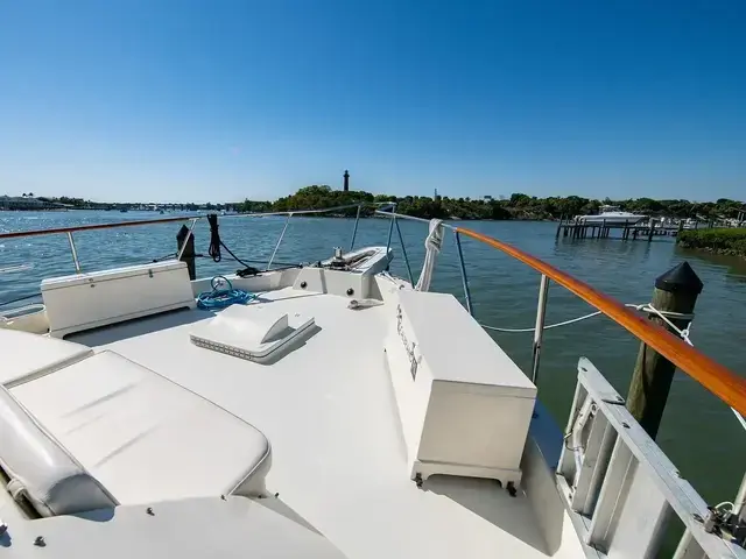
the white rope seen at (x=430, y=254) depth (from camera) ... 4.03 meters
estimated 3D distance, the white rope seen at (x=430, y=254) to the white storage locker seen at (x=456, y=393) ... 2.13 meters
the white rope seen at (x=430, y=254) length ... 0.64 meters
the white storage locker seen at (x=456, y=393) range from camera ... 2.03 meters
